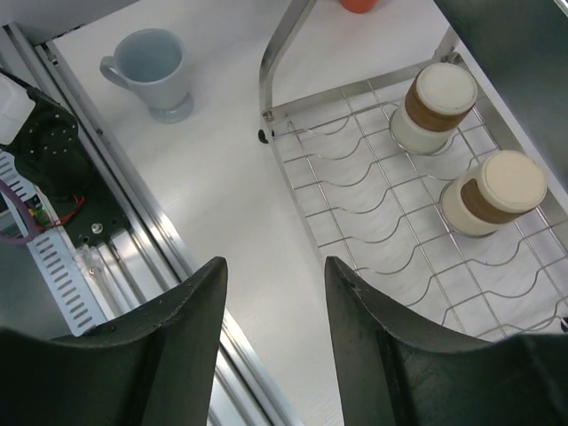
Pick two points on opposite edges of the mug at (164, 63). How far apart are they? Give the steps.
Real size ~ 8.6 cm
Opposite edges: (137, 96), (182, 43)
Apparent size = sqrt((182 - 137)**2 + (96 - 43)**2) = 70 px
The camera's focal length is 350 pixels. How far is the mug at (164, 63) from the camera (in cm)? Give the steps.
Depth = focal length * real size / apparent size = 350 * 8.6 / 70 = 43.0 cm
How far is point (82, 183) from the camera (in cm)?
43.2
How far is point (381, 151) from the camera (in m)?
0.492
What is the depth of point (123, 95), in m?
0.512
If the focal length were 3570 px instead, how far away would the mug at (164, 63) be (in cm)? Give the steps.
Depth = focal length * real size / apparent size = 3570 * 8.6 / 70 = 438.6 cm
